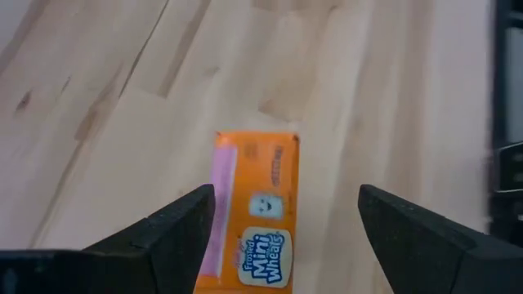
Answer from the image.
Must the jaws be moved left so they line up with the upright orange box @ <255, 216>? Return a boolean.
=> true
